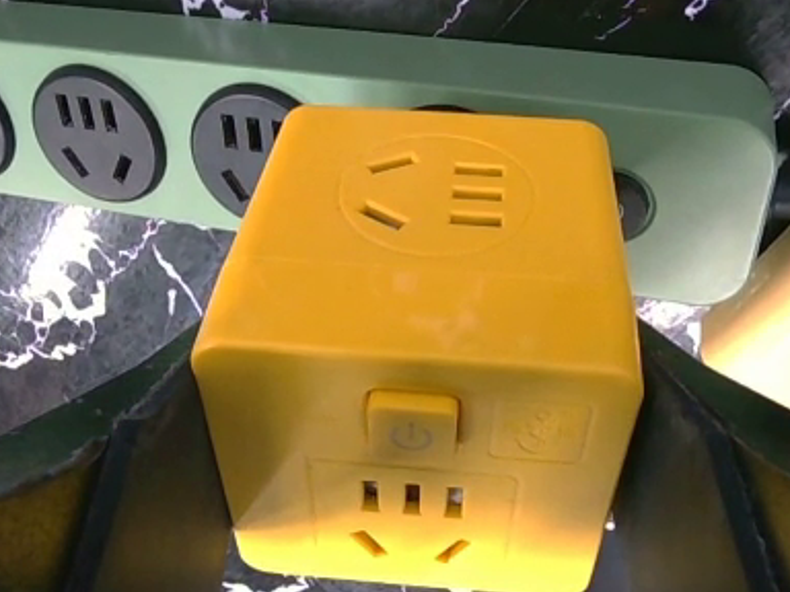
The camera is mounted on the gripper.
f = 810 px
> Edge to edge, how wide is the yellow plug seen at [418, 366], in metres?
about 0.056 metres
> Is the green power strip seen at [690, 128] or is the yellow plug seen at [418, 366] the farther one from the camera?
the green power strip
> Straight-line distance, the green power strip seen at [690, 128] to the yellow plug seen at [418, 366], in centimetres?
about 8.5 centimetres
